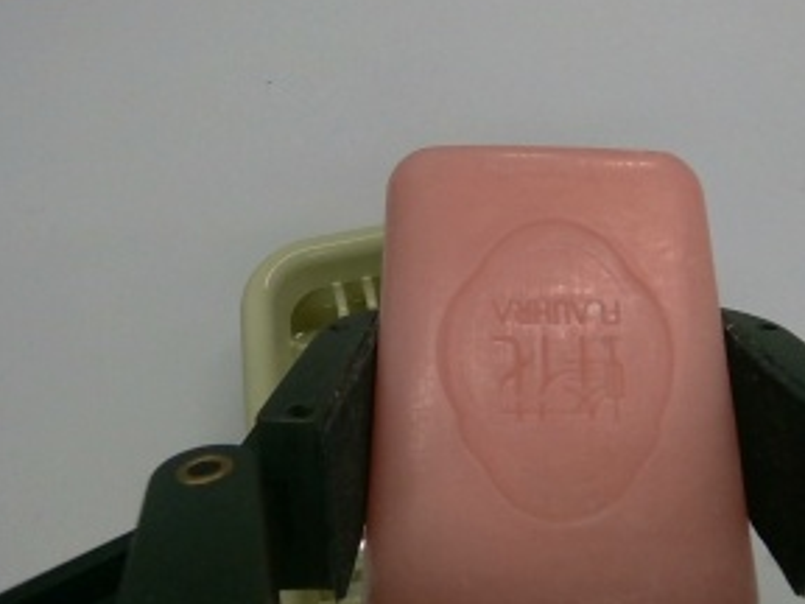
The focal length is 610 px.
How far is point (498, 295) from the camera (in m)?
0.085
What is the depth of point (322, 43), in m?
0.258
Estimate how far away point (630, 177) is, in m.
0.092
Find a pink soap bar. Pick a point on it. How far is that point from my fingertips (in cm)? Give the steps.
Where the fingertips would meet: at (532, 359), depth ~ 11.4 cm
Pink soap bar: at (557, 527), depth ~ 7.5 cm
Ahead = object depth - fingertip depth = 7.5 - 11.4 = -3.9 cm
Right of the fingertips ~ 0.0 cm
Down from the fingertips ~ 1.8 cm
Total distance = sqrt(ahead**2 + right**2 + down**2) = sqrt((-3.9)**2 + 0.0**2 + 1.8**2) = 4.3 cm
